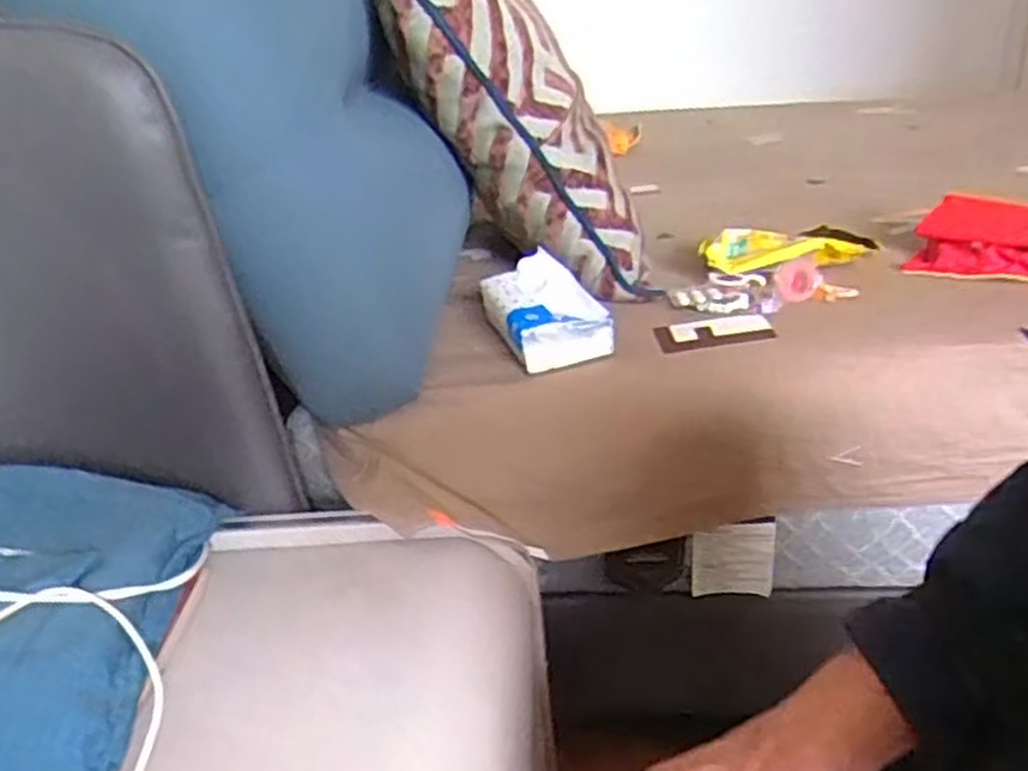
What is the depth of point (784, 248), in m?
0.931
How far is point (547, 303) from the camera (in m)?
0.819
